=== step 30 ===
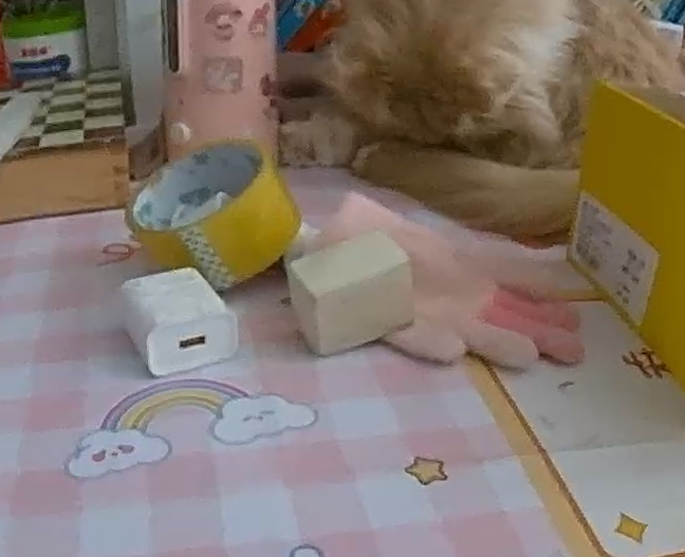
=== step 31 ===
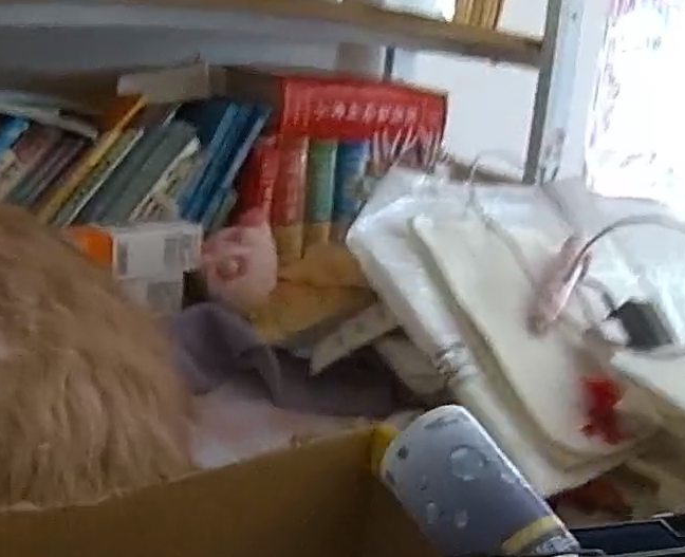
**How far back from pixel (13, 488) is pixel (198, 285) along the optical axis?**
Roughly 13.0 inches.

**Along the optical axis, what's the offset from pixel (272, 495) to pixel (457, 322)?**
9.6 inches, approximately.

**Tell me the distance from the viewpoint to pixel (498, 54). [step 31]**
Its depth is about 32.0 inches.

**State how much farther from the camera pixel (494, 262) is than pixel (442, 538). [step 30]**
My estimate is 6.3 inches.

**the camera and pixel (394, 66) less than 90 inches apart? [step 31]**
Yes

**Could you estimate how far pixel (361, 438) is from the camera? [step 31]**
Roughly 13.9 inches from the viewpoint.

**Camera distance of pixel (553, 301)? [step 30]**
16.0 inches.

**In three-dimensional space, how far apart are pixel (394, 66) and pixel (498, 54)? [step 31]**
Roughly 9.1 inches.

